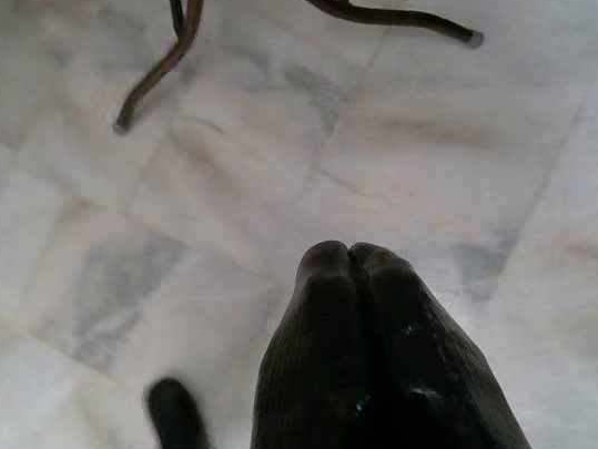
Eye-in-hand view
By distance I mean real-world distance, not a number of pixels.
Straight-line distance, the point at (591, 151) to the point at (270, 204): forty-nine centimetres.
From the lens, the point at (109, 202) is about seventy-nine centimetres away.
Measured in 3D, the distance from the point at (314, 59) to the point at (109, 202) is forty-four centimetres.
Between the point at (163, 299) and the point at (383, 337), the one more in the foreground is the point at (383, 337).
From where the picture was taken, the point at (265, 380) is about seven centimetres away.
